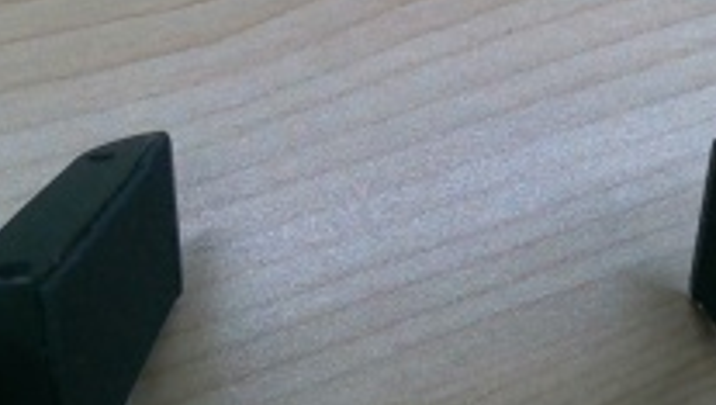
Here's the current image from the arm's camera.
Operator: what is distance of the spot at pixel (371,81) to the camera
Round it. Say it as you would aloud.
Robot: thirteen centimetres
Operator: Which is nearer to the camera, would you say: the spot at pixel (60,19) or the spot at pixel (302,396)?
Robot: the spot at pixel (302,396)
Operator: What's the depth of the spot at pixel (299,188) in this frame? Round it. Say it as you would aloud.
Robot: twelve centimetres
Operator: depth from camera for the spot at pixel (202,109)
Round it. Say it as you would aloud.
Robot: twelve centimetres
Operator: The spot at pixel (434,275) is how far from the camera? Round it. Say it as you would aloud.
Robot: eleven centimetres
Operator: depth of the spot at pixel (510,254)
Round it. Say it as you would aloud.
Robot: eleven centimetres
